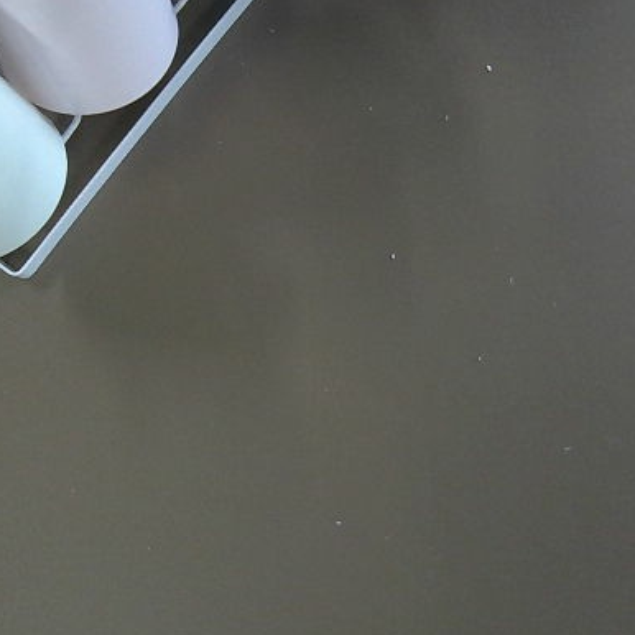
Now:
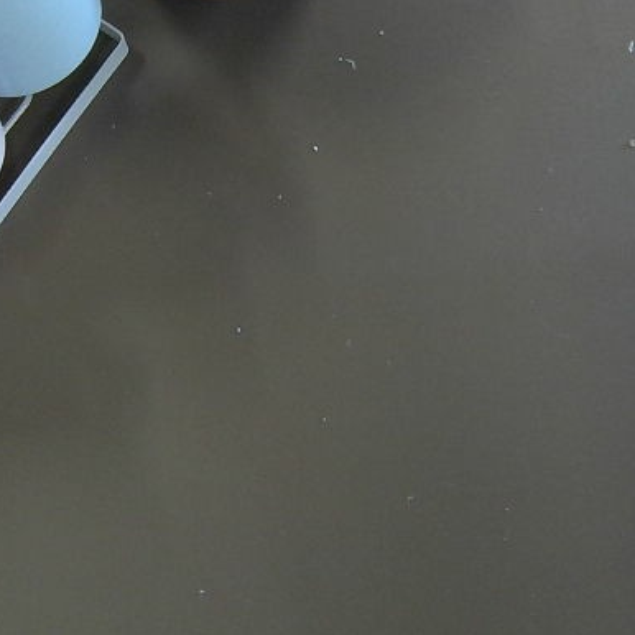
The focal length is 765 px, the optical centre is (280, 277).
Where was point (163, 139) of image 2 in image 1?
[325, 48]
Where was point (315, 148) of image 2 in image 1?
[487, 68]
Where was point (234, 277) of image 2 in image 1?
[390, 200]
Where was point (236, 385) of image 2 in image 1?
[385, 314]
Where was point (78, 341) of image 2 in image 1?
[223, 253]
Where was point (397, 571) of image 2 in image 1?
[544, 525]
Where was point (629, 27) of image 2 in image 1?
out of view
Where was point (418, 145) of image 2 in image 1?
[602, 72]
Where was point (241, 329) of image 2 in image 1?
[394, 256]
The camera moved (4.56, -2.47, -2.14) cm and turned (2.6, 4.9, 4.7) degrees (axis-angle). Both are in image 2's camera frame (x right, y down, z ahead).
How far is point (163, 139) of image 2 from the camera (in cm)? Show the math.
In image 1: (325, 48)
Lens distortion: small
Corrected for the turn = (325, 48) rotated by (-2.6, -4.9, -4.7) degrees = (242, 85)
Disparity in x = 242 - 163 = 79 px
Pixels from centre = 242 - 280 = -38 px
Depth = (focal length * move right - pixels from centre * move ahead) / disparity = (765 * 4.56 - (-38) * (-2.14)) / 79 = (3488.4 - 81.32) / 79 = 3407.08 / 79 = 43.1 cm
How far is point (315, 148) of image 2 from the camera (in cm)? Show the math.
In image 1: (487, 68)
Lens distortion: small
Corrected for the turn = (487, 68) rotated by (-2.6, -4.9, -4.7) degrees = (401, 95)
Disparity in x = 401 - 315 = 86 px
Pixels from centre = 401 - 280 = 121 px
Depth = (focal length * move right - pixels from centre * move ahead) / disparity = (765 * 4.56 - 121 * (-2.14)) / 86 = (3488.4 - (-258.94)) / 86 = 3747.34 / 86 = 43.6 cm
